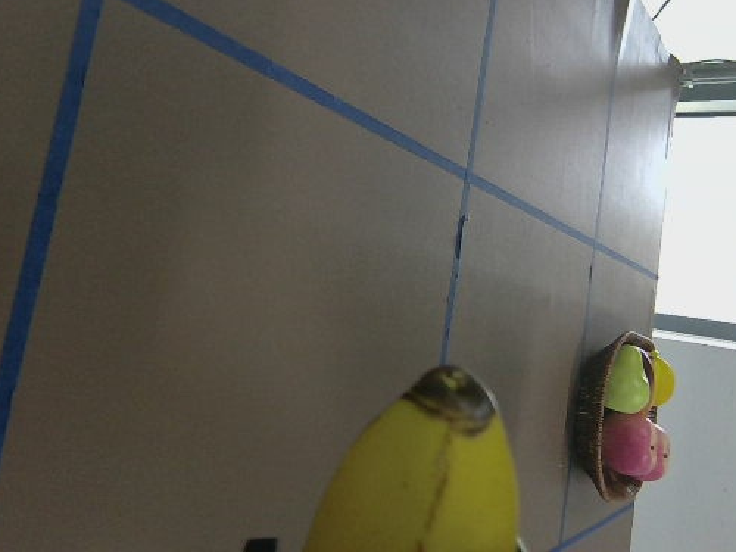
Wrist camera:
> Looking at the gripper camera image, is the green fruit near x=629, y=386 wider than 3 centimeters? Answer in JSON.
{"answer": true}
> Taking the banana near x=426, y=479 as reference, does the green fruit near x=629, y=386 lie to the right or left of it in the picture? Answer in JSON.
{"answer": "right"}
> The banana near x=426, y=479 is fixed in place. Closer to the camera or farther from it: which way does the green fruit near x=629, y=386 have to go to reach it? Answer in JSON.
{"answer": "closer"}
